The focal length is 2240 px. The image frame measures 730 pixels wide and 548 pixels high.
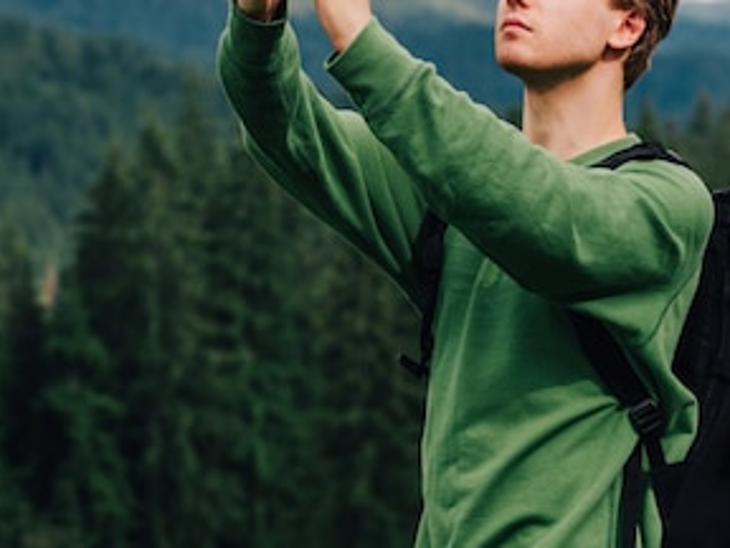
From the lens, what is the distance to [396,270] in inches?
167

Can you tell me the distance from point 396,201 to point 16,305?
69.1 m

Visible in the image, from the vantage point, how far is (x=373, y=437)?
51.3 m

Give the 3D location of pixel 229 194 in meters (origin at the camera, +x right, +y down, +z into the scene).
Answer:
(-4.34, -2.56, 71.50)

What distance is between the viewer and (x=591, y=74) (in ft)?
13.3

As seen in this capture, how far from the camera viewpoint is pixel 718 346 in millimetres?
3872

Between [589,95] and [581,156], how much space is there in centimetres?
13

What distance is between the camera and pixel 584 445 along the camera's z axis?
381 centimetres

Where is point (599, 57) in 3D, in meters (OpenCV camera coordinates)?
(0.42, -0.39, 4.03)

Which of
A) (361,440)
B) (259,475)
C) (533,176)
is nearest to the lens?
(533,176)

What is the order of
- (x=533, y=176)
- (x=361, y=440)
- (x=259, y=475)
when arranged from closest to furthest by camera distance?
(x=533, y=176) < (x=361, y=440) < (x=259, y=475)

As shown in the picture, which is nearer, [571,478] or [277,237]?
[571,478]

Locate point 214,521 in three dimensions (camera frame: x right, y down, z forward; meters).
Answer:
(-4.55, 7.45, 67.59)

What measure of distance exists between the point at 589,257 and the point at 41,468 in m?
67.7

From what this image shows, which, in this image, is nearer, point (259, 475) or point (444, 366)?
point (444, 366)

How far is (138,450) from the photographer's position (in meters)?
70.5

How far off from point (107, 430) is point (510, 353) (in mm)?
66530

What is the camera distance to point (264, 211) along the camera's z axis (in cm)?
7098

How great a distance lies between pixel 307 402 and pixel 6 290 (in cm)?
1463

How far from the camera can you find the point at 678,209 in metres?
3.77

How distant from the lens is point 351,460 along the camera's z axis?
51.6 m

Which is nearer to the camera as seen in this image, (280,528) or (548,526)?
(548,526)

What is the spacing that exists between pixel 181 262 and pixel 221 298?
194 cm
